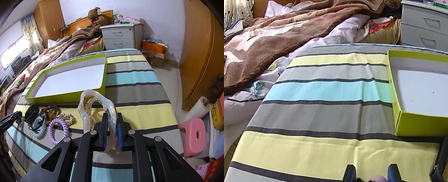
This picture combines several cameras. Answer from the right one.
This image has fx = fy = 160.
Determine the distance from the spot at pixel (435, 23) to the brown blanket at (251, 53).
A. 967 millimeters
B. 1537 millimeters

A. 967 millimeters

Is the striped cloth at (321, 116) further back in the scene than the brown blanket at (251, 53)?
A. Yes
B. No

B. No

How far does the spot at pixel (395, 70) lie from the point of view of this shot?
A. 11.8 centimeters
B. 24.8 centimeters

B. 24.8 centimeters

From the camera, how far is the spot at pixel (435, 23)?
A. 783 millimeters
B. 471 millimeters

A. 783 millimeters

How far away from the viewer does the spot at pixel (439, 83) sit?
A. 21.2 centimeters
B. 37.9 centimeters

A. 21.2 centimeters

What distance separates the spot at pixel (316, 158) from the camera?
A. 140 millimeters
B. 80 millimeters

A. 140 millimeters

